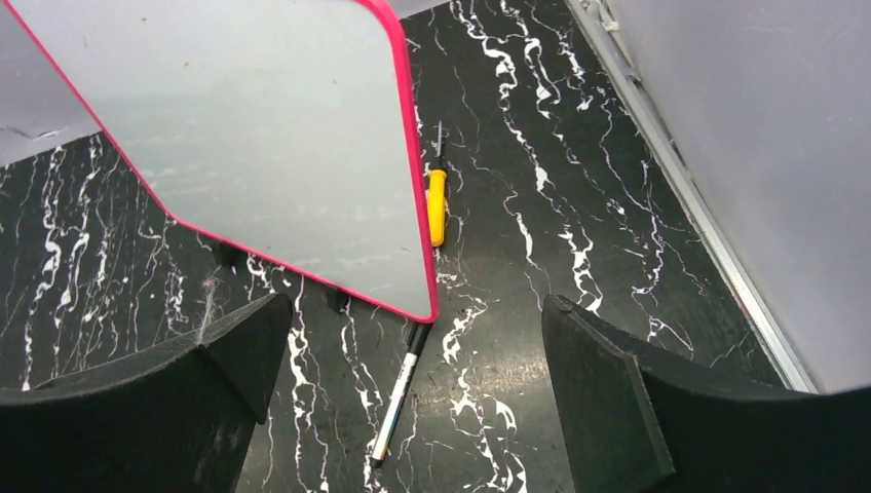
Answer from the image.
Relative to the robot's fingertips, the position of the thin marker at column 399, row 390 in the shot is lower.
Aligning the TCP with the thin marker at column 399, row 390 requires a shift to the left.
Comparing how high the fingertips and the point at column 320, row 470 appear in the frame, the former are higher.
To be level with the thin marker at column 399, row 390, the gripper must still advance 3.0 inches.
